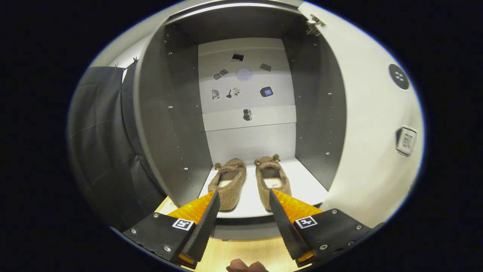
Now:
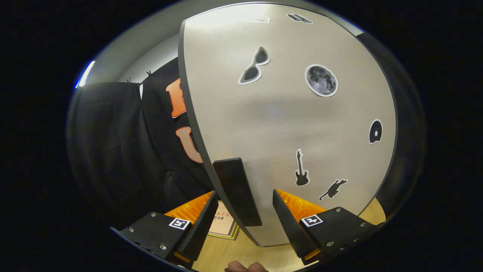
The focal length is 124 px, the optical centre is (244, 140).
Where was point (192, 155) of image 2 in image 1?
hidden
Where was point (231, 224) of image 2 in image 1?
hidden
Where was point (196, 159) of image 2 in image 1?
hidden
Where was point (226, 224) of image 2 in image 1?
hidden
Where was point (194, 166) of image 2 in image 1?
hidden
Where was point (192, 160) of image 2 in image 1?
hidden
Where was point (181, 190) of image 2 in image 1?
[147, 176]
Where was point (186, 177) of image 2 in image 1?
hidden
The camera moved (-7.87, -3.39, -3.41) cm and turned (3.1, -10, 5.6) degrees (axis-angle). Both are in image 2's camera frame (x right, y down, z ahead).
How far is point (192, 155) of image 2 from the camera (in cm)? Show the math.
Same point in image 1: hidden, so can't triangulate
Depth by eye ≈ 70.3 cm
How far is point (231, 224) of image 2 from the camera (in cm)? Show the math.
Same point in image 1: hidden, so can't triangulate
Depth by eye ≈ 41.7 cm
